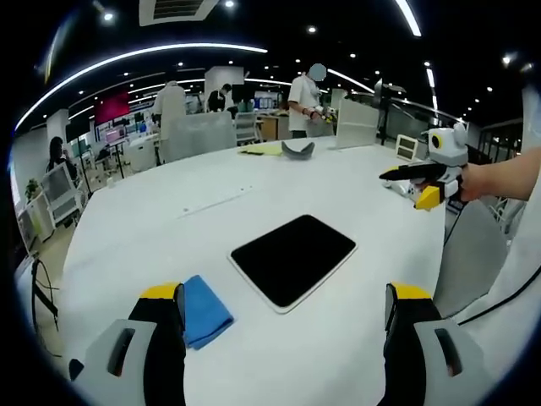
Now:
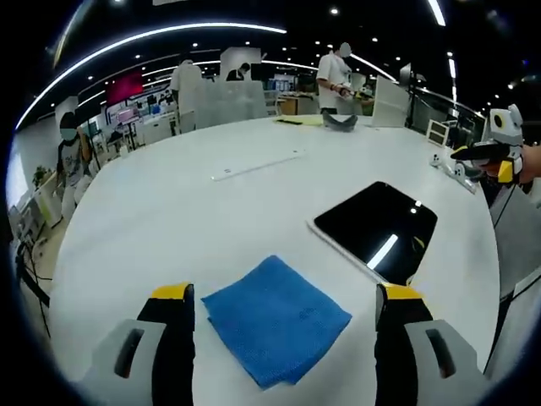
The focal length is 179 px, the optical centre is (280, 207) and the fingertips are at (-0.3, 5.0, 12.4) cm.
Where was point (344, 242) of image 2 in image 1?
[249, 269]
